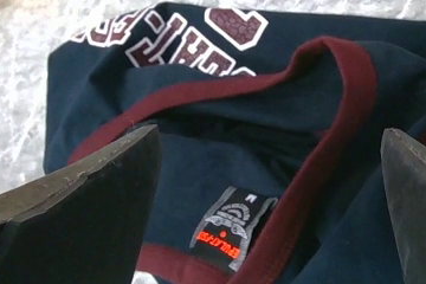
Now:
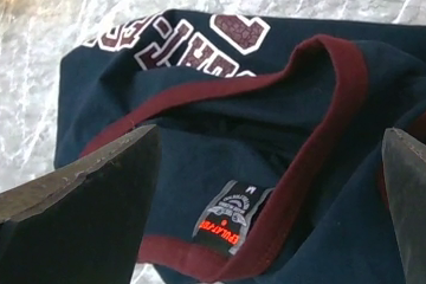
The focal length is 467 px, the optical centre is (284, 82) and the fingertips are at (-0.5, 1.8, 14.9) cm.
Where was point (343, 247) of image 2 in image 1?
[352, 268]
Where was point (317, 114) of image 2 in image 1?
[322, 119]
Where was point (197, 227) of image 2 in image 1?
[194, 238]
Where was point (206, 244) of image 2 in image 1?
[204, 257]
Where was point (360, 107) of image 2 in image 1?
[368, 114]
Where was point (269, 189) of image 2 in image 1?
[271, 199]
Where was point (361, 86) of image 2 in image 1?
[369, 91]
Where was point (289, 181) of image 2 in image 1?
[294, 194]
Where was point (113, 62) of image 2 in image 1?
[103, 59]
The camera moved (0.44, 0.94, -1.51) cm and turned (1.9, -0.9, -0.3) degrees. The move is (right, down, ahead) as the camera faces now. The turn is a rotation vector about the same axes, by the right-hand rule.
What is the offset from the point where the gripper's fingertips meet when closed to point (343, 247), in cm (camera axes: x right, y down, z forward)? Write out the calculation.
Match in image 1: (352, 268)
Lens distortion: small
With the camera's turn undone = (352, 268) rotated by (-1.9, 0.9, 0.3) degrees = (359, 287)
Shift in y = 287 - 247 = 40 px
Pixels from centre = 287 - 82 = 205 px
Depth = (focal length * move down - pixels from centre * move ahead) / shift = (467 * 0.94 - 205 * (-1.51)) / 40 = (438.98 - (-309.55)) / 40 = 748.53 / 40 = 18.7 cm
Right of the camera = (x - centre x) * depth / focal length = (343 - 284) * 18.7 / 467 = 2.4 cm
Down from the camera = (y - centre y) * depth / focal length = (247 - 82) * 18.7 / 467 = 6.6 cm
Offset = (right, down, depth) - fingertips = (2.4, 6.6, 18.7) - (-0.5, 1.8, 14.9) = (2.9, 4.8, 3.8) cm
Between the fingers? no
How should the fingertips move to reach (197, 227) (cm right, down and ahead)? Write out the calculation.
Match in image 1: (194, 238)
Lens distortion: small
With the camera's turn undone = (194, 238) rotated by (-1.9, 0.9, 0.3) degrees = (200, 254)
Shift in y = 254 - 227 = 27 px
Pixels from centre = 254 - 82 = 172 px
Depth = (focal length * move down - pixels from centre * move ahead) / shift = (467 * 0.94 - 172 * (-1.51)) / 27 = (438.98 - (-259.72)) / 27 = 698.7 / 27 = 25.9 cm
Right of the camera = (x - centre x) * depth / focal length = (197 - 284) * 25.9 / 467 = -4.8 cm
Down from the camera = (y - centre y) * depth / focal length = (227 - 82) * 25.9 / 467 = 8.0 cm
Offset = (right, down, depth) - fingertips = (-4.8, 8.0, 25.9) - (-0.5, 1.8, 14.9) = (-4.3, 6.2, 11.0) cm
Between the fingers? no
